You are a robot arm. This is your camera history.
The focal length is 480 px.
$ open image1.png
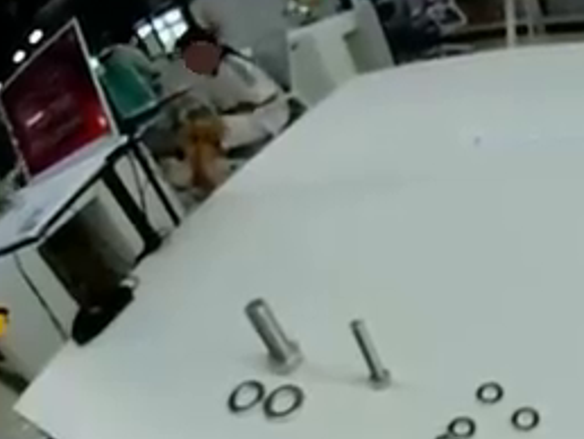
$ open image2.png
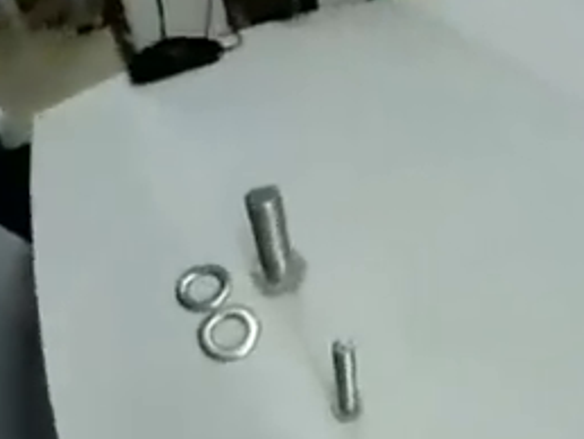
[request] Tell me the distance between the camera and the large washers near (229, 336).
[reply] 267 millimeters
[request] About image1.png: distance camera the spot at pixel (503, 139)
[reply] 640 millimeters
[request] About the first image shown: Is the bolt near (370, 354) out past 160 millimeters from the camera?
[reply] Yes
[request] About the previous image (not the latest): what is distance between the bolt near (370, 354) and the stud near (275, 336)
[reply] 93 millimeters
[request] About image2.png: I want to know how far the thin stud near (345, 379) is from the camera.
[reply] 197 millimeters
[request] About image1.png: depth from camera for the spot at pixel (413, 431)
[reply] 294 millimeters
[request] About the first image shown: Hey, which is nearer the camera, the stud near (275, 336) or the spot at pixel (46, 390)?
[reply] The stud near (275, 336)
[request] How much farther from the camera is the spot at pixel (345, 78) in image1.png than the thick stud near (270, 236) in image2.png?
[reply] 3846 millimeters
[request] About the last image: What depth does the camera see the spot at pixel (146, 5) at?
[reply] 2123 millimeters
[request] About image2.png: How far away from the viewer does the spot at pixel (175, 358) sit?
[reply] 261 millimeters
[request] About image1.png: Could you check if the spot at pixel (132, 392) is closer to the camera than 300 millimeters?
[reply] No
